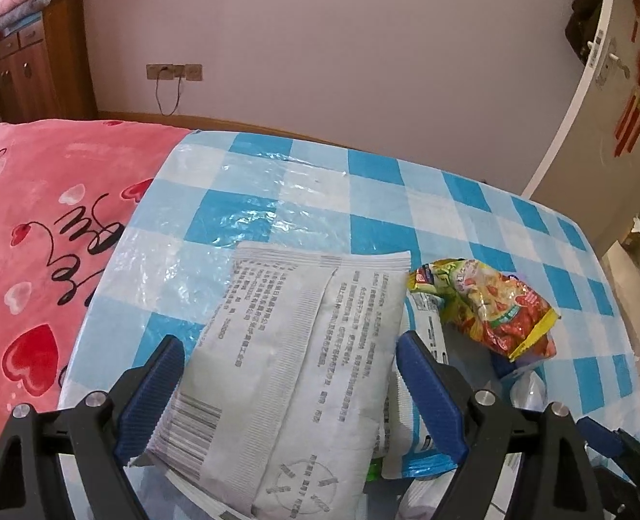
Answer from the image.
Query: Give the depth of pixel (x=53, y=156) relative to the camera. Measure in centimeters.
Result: Pixel (x=53, y=156) sits about 36.3 cm away.
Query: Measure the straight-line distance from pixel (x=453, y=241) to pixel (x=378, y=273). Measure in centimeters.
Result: Looks like 14.0 cm.
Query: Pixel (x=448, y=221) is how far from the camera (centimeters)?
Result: 25.6 cm or so.
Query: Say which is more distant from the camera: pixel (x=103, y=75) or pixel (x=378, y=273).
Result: Pixel (x=103, y=75) is the more distant one.
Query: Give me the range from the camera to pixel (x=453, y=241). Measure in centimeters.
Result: It's roughly 24.0 cm from the lens.
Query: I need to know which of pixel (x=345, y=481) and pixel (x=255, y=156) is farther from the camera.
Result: That's pixel (x=255, y=156).
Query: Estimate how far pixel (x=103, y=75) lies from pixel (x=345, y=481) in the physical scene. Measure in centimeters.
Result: 197.4 cm or so.
